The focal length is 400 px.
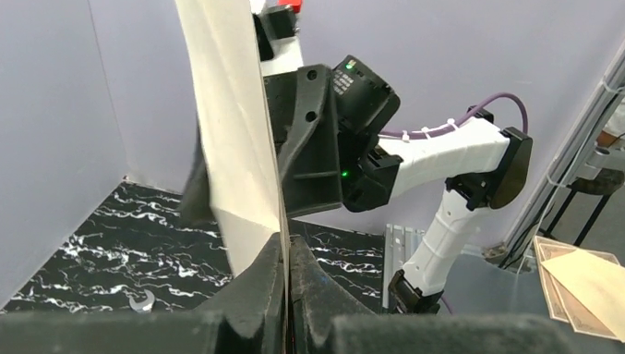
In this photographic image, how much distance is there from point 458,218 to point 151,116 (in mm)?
739

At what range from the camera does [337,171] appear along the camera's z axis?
0.280 m

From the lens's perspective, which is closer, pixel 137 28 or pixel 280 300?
pixel 280 300

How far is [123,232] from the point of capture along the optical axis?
2.958 feet

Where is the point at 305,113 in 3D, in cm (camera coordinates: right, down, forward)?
(-0.5, -4.2, 26.6)

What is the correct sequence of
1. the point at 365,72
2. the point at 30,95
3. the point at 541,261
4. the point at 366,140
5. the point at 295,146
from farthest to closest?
the point at 541,261 → the point at 30,95 → the point at 366,140 → the point at 365,72 → the point at 295,146

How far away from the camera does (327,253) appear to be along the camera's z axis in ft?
3.064

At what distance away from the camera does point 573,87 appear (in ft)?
2.503

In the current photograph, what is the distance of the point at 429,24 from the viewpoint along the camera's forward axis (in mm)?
738

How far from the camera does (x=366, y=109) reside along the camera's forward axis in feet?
1.181

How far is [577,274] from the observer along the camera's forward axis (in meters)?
0.953

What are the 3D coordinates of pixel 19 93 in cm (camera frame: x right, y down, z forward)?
(-52.9, -15.1, 69.5)

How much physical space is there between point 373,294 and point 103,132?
737mm

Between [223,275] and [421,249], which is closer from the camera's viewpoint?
[421,249]

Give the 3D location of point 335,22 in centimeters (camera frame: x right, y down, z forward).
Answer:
(4.2, -28.8, 76.0)

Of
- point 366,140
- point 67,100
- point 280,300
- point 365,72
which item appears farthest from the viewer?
point 67,100

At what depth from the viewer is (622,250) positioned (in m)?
2.291

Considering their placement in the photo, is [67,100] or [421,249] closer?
[421,249]

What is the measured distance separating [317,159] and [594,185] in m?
1.656

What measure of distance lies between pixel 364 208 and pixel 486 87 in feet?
1.677

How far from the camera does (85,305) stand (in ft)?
2.417

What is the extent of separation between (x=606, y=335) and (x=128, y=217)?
1.087m

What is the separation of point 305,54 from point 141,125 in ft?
1.518
